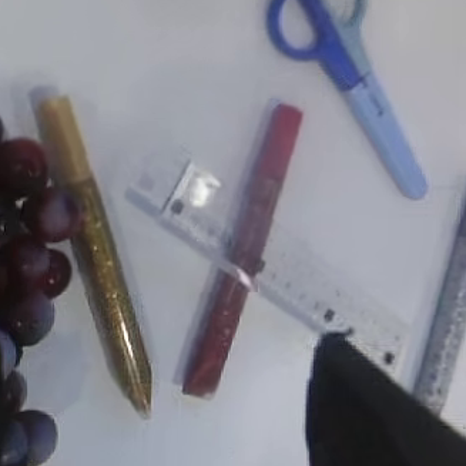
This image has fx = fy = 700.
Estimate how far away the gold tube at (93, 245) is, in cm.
27.0
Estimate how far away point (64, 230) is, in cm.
22.4
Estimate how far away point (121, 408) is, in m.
0.282
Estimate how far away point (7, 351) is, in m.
0.201
